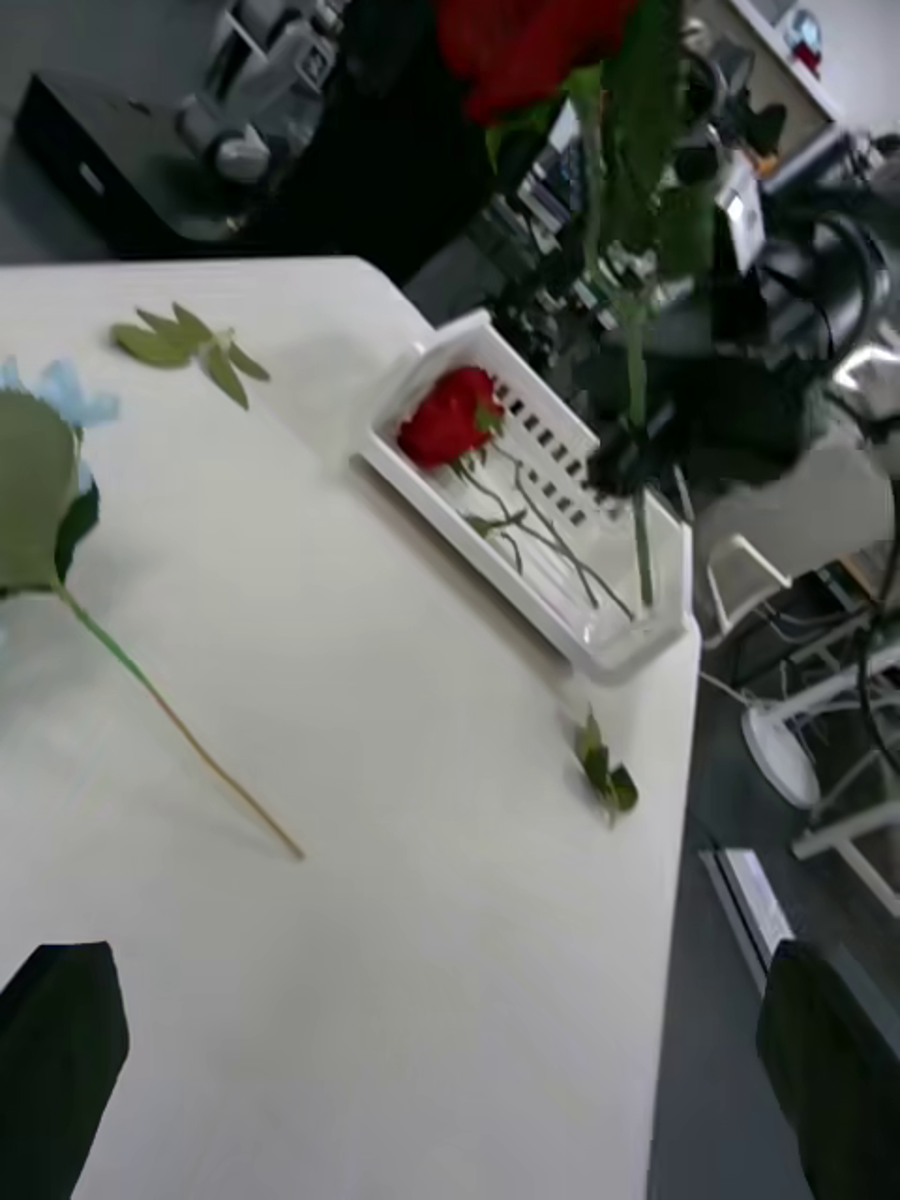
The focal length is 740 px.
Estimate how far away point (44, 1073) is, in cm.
8.5
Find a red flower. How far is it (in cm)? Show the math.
Pixel: (464, 409)
Endpoints: (427, 396), (479, 447)
Span in the image = √((479 - 427)² + (447 - 396)²) = 73 px
Physical span ≈ 7.4 cm
Depth = focal length · physical span / span in the image = 740 · 7.4 / 73 = 75.0 cm
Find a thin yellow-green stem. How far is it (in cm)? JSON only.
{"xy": [104, 640], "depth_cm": 40.3}
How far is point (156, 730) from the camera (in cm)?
39.9
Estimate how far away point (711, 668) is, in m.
3.143
